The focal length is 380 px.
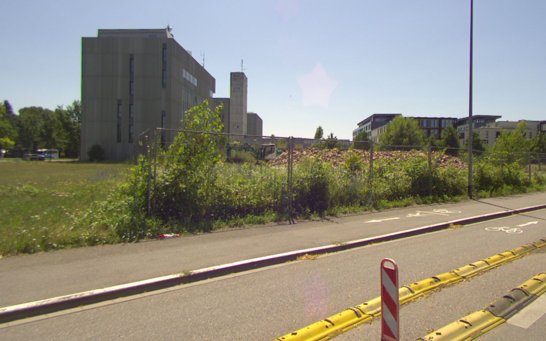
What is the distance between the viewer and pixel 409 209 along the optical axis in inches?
445

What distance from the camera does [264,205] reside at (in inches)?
373

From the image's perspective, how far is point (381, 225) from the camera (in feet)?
28.2

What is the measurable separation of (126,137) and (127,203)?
2856 inches

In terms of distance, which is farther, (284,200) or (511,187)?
(511,187)

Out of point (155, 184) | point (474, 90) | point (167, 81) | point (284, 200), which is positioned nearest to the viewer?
point (155, 184)

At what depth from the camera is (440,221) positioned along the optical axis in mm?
9416

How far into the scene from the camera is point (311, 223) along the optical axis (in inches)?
342

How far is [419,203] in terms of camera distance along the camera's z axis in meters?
12.7

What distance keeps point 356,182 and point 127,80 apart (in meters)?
72.1

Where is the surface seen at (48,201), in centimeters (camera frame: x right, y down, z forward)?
(-595, 79, 1042)

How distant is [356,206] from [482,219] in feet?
11.2

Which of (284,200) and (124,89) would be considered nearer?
(284,200)

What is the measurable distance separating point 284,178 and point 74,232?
488 cm

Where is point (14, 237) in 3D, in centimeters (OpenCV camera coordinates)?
(-396, 98, 606)

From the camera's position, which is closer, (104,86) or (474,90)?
(474,90)

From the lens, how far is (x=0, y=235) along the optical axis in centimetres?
615

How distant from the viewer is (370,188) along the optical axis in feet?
39.2

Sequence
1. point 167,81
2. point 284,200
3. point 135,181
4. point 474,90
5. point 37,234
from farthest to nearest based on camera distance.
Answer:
point 167,81
point 474,90
point 284,200
point 135,181
point 37,234

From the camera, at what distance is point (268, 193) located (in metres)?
9.55

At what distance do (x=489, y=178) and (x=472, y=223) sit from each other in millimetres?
8815

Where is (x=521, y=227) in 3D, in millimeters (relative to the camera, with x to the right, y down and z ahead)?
(6049, 1321, 9127)

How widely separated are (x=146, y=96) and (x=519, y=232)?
7417 centimetres
